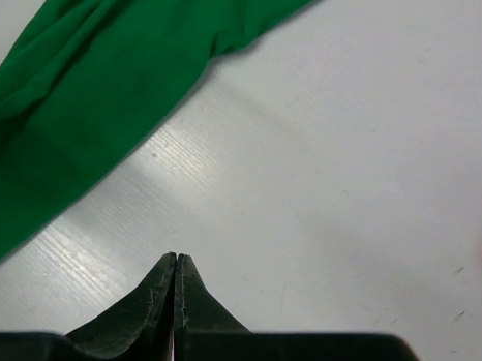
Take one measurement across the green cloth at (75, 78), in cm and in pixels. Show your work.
Actual size ≈ 14.4 cm
Edges: (30, 24), (132, 148)
Size in pixels = √((132 - 30)² + (148 - 24)²) = 161 px
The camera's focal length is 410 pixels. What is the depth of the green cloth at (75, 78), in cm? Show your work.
Depth = focal length × actual size / size in pixels = 410 × 14.4 / 161 = 36.7 cm
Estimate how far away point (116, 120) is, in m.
0.354
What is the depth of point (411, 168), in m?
0.337
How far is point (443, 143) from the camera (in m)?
0.336
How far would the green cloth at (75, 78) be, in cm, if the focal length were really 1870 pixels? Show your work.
Depth = focal length × actual size / size in pixels = 1870 × 14.4 / 161 = 167.3 cm
